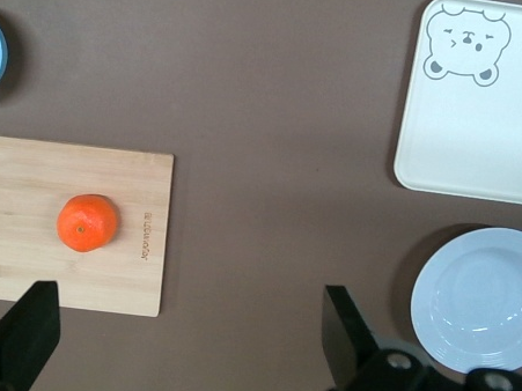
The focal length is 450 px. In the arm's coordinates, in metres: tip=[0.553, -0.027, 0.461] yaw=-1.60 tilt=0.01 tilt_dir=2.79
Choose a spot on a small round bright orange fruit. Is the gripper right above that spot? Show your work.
Small round bright orange fruit: at (86, 221)
Going straight down, the gripper lands at: (214, 152)
Error right in the picture: about -0.162 m
Error up in the picture: about -0.077 m
Picture right, in the arm's axes = (cos(yaw), sin(yaw)) = (cos(-1.60), sin(-1.60)) = (-0.029, -1.000)
Picture up, in the arm's axes = (-sin(yaw), cos(yaw)) = (1.000, -0.029)
Move = error right * picture right + error up * picture up = -0.162 * (-0.029, -1.000) + (-0.077) * (1.000, -0.029) = (-0.072, 0.164) m
Target = tip + move = (0.553, -0.027) + (-0.072, 0.164) = (0.481, 0.137) m
Distance to move = sqrt((-0.072)^2 + 0.164^2) = 0.179 m
Lined up (within 0.02 m)? 0.179 >= 0.02, so no
